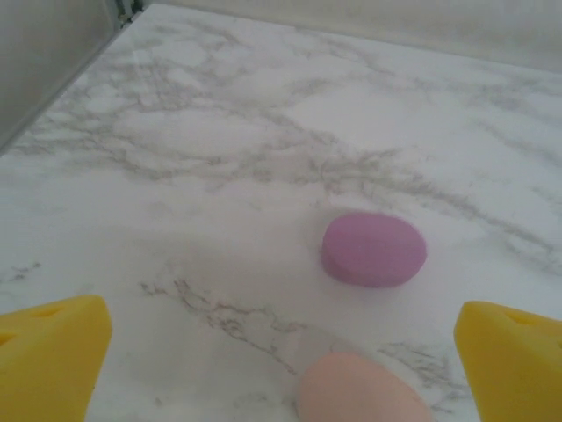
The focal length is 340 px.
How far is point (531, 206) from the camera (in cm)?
25.3
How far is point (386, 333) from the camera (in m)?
0.19
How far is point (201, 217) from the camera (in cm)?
22.9
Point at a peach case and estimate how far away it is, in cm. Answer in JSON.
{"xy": [360, 391], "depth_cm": 15.0}
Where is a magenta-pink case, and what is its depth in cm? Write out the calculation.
Position in the image: (373, 249)
Endpoints: (323, 240), (425, 260)
Size in pixels = √((425 − 323)² + (260 − 240)²) = 104 px
Real size ≈ 5.9 cm
Distance from the camera = focal length × real size ÷ size in pixels = 340 × 5.9 ÷ 104 = 19.3 cm
